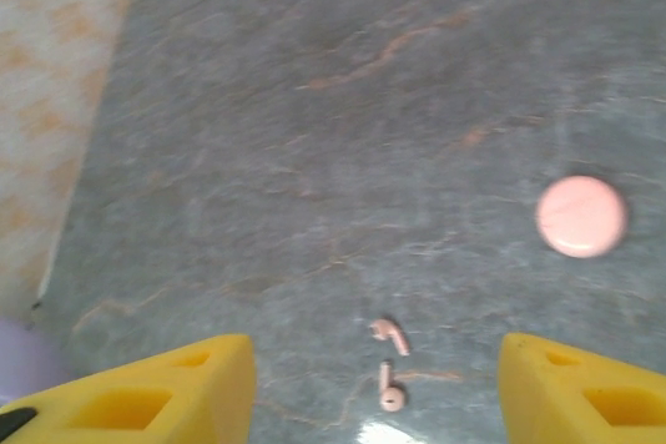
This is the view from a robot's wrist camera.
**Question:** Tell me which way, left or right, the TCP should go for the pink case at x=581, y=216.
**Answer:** right

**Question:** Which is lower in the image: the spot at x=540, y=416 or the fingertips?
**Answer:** the spot at x=540, y=416

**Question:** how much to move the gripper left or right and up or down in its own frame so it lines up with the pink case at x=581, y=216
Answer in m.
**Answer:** right: 0.123 m, down: 0.077 m

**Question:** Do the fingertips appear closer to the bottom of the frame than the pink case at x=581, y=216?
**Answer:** yes

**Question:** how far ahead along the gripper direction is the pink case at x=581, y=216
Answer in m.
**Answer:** 0.179 m

